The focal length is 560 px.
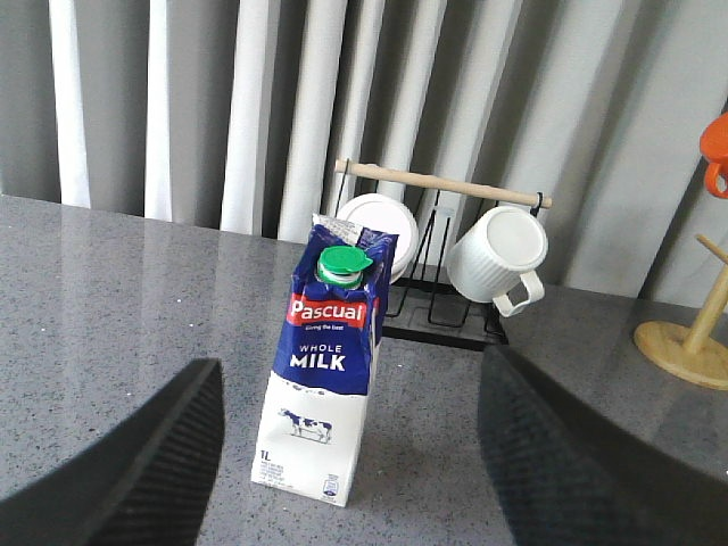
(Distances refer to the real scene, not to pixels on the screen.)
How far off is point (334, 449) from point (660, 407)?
0.418 m

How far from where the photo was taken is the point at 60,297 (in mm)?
593

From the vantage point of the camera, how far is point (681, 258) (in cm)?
85.3

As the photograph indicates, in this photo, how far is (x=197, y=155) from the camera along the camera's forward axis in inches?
30.77

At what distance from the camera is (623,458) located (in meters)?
0.075

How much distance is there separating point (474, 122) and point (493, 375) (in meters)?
0.668

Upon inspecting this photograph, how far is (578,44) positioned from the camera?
68.8 cm

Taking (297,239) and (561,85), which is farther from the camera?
(297,239)

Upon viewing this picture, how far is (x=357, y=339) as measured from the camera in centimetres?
36.7

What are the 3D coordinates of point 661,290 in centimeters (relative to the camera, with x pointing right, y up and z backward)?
(46.5, -6.7, -88.1)

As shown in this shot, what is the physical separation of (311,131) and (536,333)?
1.295 ft

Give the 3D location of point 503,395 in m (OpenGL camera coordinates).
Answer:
(0.025, -0.027, -0.103)

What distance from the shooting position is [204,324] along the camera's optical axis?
0.597 m

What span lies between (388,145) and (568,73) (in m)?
0.243

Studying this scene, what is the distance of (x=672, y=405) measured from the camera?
0.631 meters

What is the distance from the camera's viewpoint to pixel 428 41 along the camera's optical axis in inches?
27.02

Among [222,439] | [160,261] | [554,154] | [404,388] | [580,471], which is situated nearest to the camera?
[580,471]

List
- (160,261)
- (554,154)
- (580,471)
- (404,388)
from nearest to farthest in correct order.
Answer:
(580,471) < (404,388) < (160,261) < (554,154)

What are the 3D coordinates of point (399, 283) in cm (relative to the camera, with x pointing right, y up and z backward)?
(4.8, -4.8, -74.8)

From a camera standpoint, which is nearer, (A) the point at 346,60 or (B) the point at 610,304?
(A) the point at 346,60

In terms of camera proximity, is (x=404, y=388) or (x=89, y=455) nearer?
(x=89, y=455)

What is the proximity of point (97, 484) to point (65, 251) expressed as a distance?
26.99 inches

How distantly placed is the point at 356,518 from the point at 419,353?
0.767 ft
